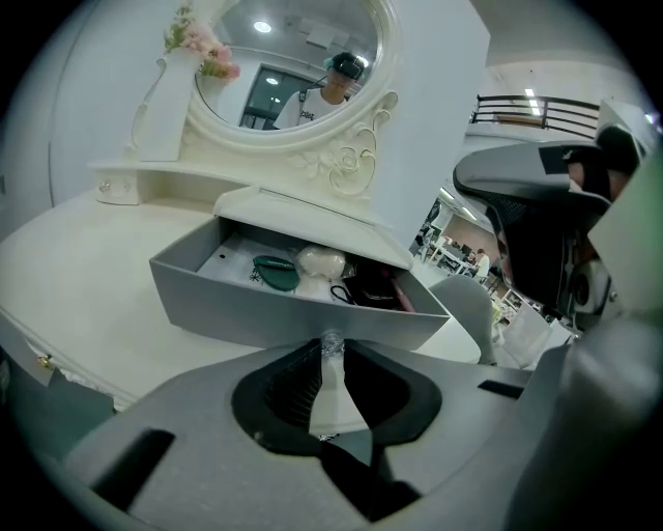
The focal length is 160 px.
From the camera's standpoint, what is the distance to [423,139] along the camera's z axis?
0.367m

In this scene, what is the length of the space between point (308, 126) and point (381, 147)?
20.8 centimetres

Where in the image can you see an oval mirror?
[290,61]

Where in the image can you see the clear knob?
(333,340)

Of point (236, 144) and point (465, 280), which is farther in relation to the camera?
point (465, 280)

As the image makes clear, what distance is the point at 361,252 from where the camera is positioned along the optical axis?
0.553 feet

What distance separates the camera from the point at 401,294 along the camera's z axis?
0.176 meters

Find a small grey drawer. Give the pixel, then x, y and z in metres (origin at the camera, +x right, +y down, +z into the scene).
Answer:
[260, 310], at (-0.050, 0.034, 0.102)

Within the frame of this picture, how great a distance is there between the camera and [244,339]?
0.111 m

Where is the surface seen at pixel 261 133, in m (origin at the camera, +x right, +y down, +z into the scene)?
(-0.151, -0.281, 0.264)

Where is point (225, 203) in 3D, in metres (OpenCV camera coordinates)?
(-0.111, -0.062, 0.140)

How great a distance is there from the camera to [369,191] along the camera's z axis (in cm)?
40.6

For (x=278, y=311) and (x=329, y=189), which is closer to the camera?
(x=278, y=311)

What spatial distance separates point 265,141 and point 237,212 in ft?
0.847

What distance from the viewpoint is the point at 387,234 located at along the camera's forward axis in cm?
25.6

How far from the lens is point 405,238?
1.855ft

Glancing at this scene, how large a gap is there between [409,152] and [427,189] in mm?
152

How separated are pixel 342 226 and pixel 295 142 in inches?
9.51

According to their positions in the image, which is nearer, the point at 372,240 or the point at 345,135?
the point at 372,240

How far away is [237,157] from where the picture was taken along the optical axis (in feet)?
0.923
